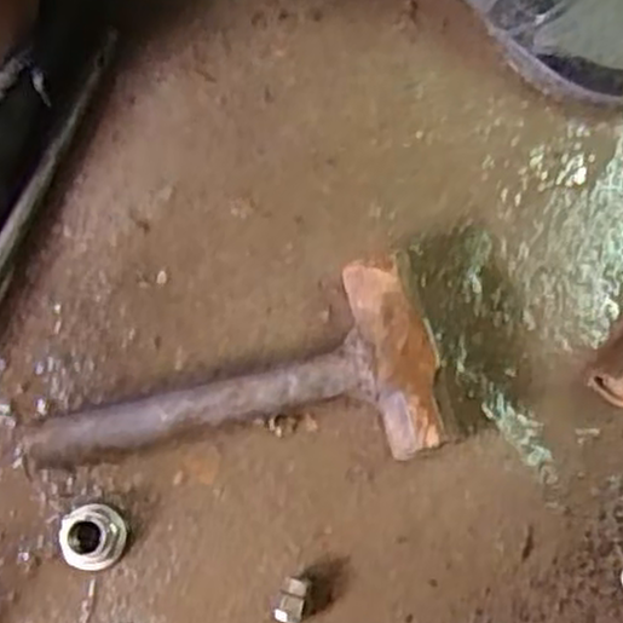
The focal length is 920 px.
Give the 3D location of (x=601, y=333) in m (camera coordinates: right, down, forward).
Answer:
(0.187, 0.014, 0.605)

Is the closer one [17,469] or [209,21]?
[17,469]

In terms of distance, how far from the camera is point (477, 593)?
1.868ft

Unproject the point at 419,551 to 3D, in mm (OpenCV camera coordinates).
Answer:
(67, 150, 574)

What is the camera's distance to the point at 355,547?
0.573 meters

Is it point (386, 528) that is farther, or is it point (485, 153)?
point (485, 153)

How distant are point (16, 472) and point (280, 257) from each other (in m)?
0.222

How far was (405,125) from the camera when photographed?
640 mm

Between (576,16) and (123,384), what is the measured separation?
14.77 inches

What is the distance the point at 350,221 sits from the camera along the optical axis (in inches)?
24.51

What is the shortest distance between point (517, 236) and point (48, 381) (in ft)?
1.064

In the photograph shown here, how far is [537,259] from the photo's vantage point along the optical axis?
623 millimetres

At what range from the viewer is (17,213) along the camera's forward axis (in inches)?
23.42

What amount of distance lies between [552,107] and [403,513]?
0.293m

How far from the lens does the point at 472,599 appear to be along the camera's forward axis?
1.863ft

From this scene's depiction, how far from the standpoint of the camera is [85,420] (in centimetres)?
55.9

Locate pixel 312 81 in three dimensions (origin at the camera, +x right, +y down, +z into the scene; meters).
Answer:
(0.000, -0.159, 0.648)

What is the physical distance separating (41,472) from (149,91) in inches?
10.63

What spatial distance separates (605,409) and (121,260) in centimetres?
33.0

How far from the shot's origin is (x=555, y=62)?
620 mm

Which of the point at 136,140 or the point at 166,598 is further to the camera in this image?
the point at 136,140
